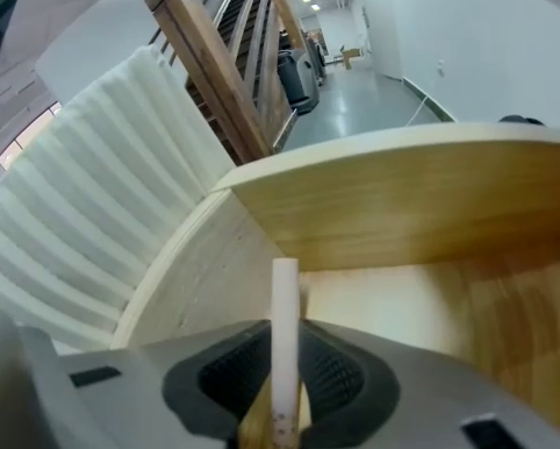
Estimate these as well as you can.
Question: In this picture, how far from the camera is the spot at pixel (236, 371), in cm? Answer in JSON.
Answer: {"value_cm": 6.9}

Question: In three-dimensional space, how far apart are the thin makeup stick @ (284, 305) and the spot at pixel (309, 82), in cm? Answer in JSON.
Answer: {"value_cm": 241.6}

Question: Where along the depth axis is the spot at pixel (343, 88), counting from the camera, in cm? Answer in JSON.
Answer: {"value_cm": 212.8}

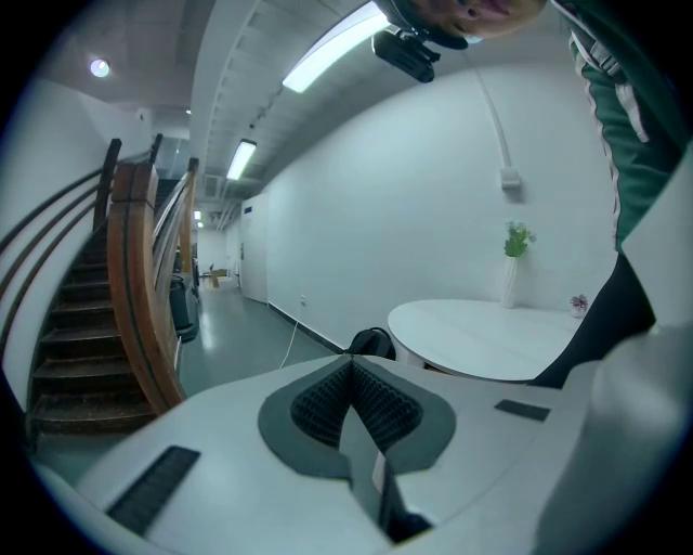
Question: In this picture, how far from the camera is the spot at pixel (299, 233), in cm? Answer in JSON.
Answer: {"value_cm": 180.3}

Question: In three-dimensional space, how far apart are the spot at pixel (488, 210) and the spot at pixel (299, 233), in cm? Answer in JSON.
Answer: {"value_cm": 172.5}

Question: Where along the depth axis is the spot at pixel (240, 315), counting from the camera, in cm? Answer in JSON.
Answer: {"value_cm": 220.3}

